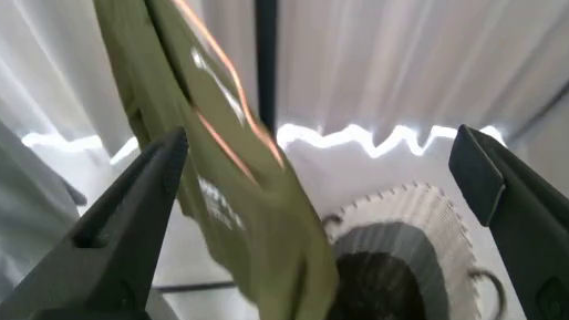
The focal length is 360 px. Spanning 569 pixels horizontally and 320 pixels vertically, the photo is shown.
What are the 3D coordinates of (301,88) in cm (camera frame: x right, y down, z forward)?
(6.1, -24.9, 122.0)

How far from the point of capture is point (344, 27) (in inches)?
39.52

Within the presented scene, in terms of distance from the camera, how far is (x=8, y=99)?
119.3 centimetres

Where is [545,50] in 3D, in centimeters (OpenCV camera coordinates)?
(88.9, -37.3, 115.9)

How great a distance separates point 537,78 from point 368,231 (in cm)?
90.0

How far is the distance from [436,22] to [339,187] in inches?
26.17

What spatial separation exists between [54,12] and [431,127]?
135.6 centimetres

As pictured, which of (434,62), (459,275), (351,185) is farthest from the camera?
(351,185)

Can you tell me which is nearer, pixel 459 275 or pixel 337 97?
pixel 459 275

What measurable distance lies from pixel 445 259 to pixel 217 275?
2.231 feet

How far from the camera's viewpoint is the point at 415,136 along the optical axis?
150.1 cm

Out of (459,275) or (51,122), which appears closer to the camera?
(459,275)

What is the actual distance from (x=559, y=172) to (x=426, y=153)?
1.551ft

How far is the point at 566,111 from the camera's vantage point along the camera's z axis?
43.26 inches

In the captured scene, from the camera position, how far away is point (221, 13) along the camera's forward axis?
931 mm

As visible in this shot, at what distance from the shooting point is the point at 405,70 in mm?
1168

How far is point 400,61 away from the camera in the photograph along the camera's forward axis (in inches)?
44.54

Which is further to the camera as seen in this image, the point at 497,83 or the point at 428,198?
the point at 497,83

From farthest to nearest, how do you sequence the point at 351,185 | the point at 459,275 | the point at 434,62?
the point at 351,185 > the point at 434,62 > the point at 459,275

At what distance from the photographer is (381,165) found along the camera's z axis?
143.4cm

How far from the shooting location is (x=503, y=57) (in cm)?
115.8

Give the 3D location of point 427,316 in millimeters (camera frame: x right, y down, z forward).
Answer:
(383, 415, 946)

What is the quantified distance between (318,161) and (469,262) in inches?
29.72
